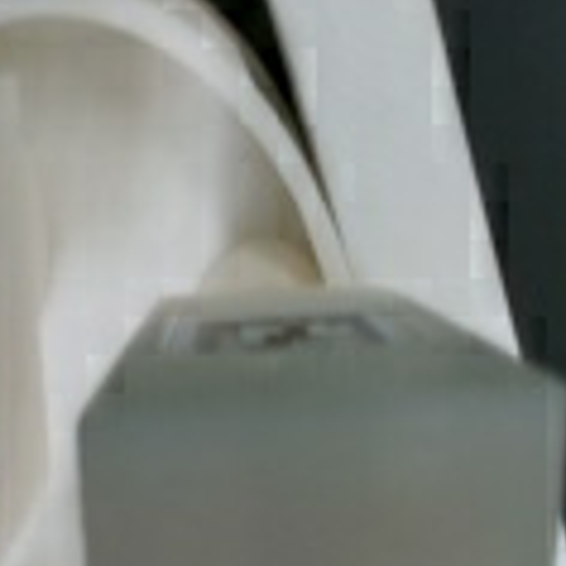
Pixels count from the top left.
How far is it from pixel 491,146 over to pixel 472,88 (inches)?
Answer: 0.3 inches
Are the camera and pixel 64,405 separated by more than 8 inches?
(A) Yes
(B) No
Answer: (B)
Compared with pixel 472,88, is pixel 309,151 closer to the camera?
(A) No
(B) Yes
Answer: (B)
